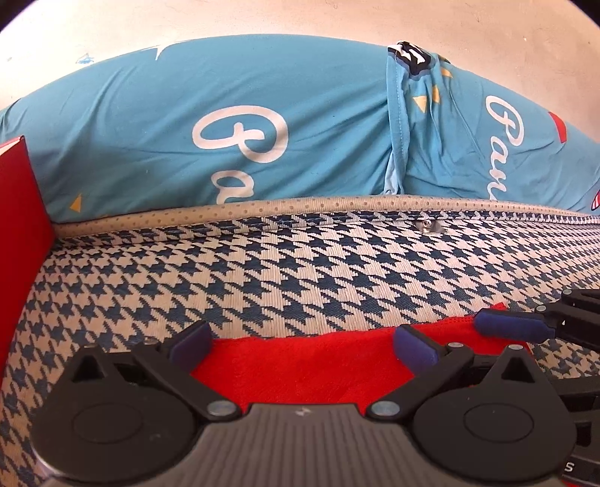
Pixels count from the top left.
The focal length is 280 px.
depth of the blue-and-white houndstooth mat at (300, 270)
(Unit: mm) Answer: Depth: 199 millimetres.
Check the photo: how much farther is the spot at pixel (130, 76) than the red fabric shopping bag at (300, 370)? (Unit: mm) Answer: Looks like 49 millimetres.
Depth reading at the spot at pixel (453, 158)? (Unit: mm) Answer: Maybe 259 millimetres.
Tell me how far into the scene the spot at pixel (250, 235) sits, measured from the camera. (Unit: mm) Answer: Approximately 236 millimetres.
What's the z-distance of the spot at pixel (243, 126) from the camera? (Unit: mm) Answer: The depth is 220 millimetres.
